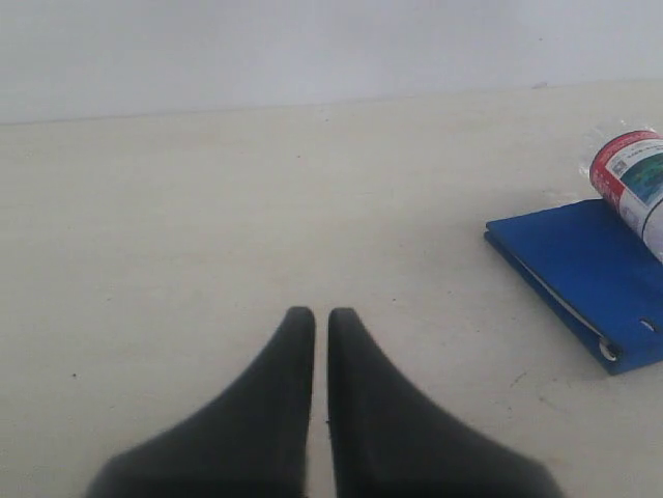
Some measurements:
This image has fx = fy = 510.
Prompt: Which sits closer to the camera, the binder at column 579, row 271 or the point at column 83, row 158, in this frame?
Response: the binder at column 579, row 271

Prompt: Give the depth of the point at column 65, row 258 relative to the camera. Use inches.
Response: 17.2 inches

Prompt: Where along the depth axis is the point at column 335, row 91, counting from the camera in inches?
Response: 27.2 inches

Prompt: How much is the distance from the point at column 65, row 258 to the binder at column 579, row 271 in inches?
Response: 16.1 inches

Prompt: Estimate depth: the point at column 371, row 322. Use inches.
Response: 14.4 inches

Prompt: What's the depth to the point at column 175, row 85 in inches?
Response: 26.1 inches

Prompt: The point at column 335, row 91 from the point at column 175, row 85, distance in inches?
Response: 8.2 inches

